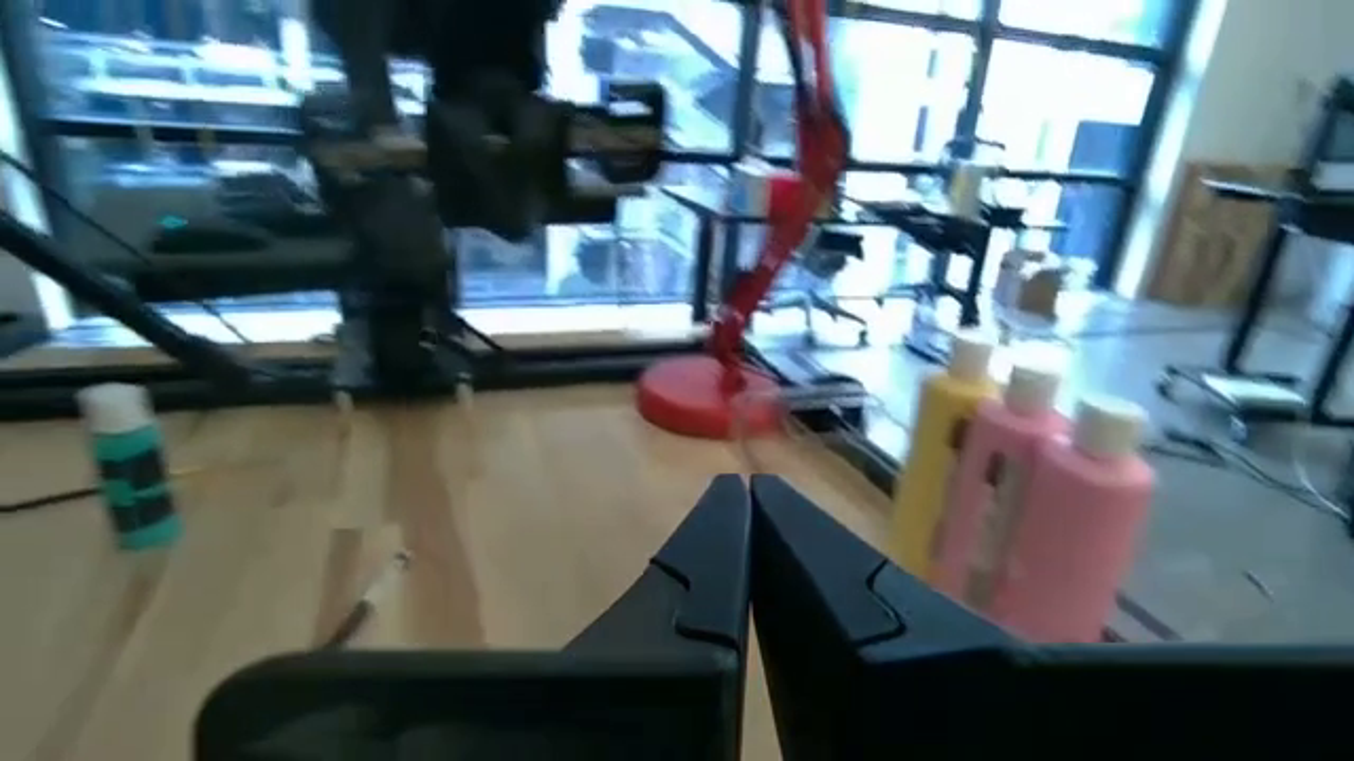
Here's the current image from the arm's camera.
[request] For someone behind the camera facing the same way, is the white cap at pixel 1111,419 on their right-hand side?
[reply] Yes
[request] If a sheet slid horizontally across the camera's lens and covered the small teal bottle at pixel 115,402 before the white cap at pixel 1111,419, which side did it come in from, left or right?
[reply] Left
[request] To put the yellow-orange bottle at pixel 957,390 at the image centre by sliding the object itself, should it move left or right?
[reply] Left
[request] From the camera's view, does putting your hand on the right side of the yellow-orange bottle at pixel 957,390 and pushing move the yellow-orange bottle at pixel 957,390 toward the small teal bottle at pixel 115,402?
[reply] Yes
